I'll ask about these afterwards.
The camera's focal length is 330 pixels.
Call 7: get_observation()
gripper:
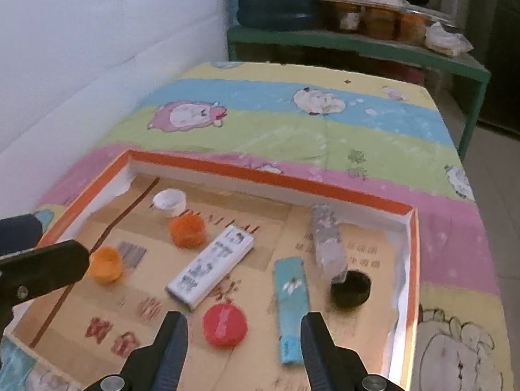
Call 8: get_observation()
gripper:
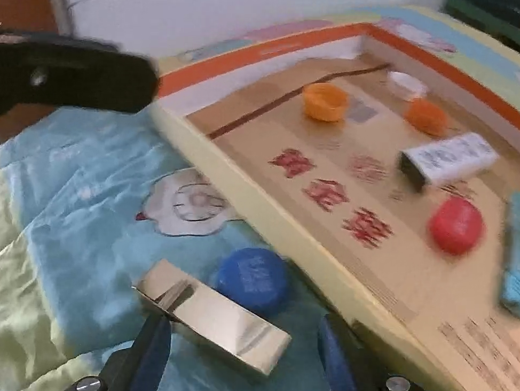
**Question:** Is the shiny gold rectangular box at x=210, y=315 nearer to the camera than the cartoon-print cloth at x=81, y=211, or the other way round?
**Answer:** the shiny gold rectangular box

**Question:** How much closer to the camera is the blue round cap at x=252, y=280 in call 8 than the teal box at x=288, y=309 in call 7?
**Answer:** 93 millimetres

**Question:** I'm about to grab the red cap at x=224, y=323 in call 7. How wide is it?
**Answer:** about 33 millimetres

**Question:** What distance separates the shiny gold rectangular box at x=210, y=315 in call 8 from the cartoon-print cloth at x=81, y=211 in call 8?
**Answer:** about 99 millimetres

